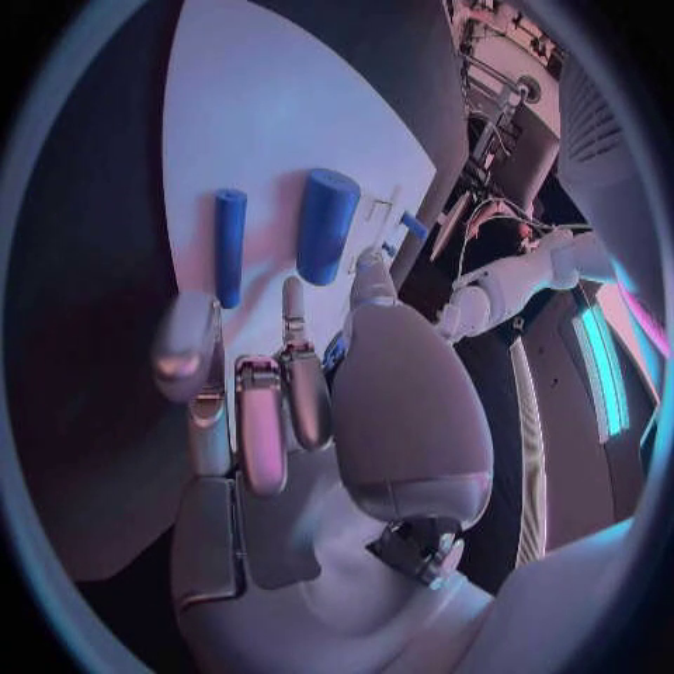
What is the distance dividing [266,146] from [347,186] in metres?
0.050

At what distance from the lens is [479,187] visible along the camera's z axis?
50.9cm

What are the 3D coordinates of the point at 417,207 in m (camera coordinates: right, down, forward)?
(0.155, -0.188, 0.291)

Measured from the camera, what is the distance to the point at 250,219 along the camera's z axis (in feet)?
0.311

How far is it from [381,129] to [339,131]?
0.174 feet

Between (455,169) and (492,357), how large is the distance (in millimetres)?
2144

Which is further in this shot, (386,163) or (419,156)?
(419,156)

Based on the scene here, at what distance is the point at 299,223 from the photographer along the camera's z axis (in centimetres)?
12.7

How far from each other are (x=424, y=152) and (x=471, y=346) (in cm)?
200.4

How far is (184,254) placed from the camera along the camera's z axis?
0.243 feet

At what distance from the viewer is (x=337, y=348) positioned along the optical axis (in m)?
0.372

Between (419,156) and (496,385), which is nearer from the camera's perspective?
(419,156)

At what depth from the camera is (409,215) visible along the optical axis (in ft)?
0.796

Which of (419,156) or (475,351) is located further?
(475,351)

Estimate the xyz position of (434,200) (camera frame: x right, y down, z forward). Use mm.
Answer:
(255, -274, 384)

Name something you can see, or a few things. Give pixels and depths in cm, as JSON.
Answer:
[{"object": "thick cylinder", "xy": [326, 223], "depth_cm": 10.6}, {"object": "thin blue cylinder", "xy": [229, 246], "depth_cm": 7.7}]

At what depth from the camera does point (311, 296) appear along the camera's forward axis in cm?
20.1

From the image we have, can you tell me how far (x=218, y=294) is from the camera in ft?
0.297
